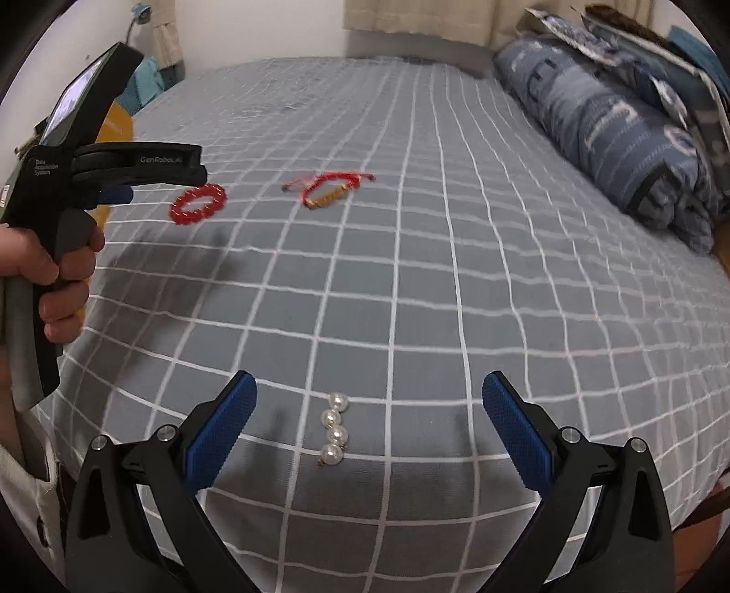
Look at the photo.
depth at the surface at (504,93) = 704 mm.
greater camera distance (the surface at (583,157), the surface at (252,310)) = The surface at (583,157).
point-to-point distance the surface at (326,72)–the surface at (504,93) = 618 mm.
